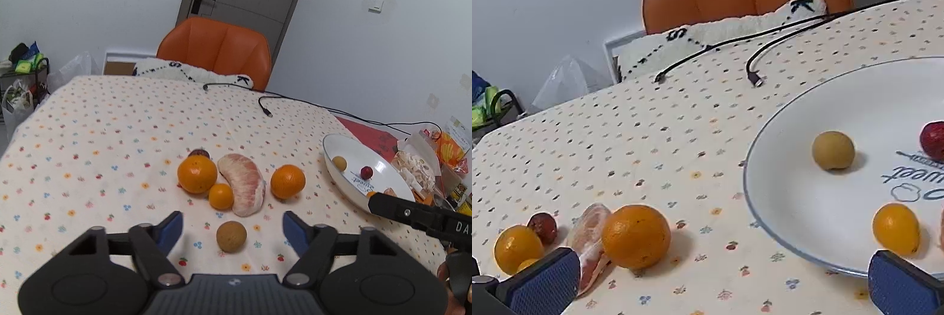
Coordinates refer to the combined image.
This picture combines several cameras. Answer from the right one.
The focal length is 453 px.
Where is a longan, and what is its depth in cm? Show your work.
Location: (833, 150)
Edge pixels: (811, 151), (855, 151)
Size in pixels = 855 − 811 = 44 px
Actual size ≈ 2.9 cm
Depth = focal length × actual size / size in pixels = 453 × 2.9 / 44 = 29.9 cm
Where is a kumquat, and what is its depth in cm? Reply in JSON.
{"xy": [895, 226], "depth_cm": 21.1}
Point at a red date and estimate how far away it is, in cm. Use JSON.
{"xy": [939, 138], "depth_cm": 25.2}
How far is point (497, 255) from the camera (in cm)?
29.5
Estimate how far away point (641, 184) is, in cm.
36.5
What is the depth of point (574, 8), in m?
1.734
